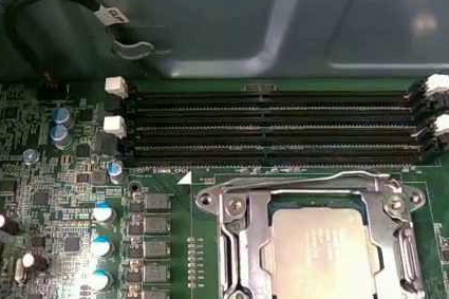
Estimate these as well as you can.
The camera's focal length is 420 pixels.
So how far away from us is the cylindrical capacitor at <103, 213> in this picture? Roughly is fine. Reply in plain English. Looks like 0.18 metres.
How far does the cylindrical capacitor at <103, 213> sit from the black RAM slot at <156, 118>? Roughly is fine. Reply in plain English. It's about 0.05 metres.
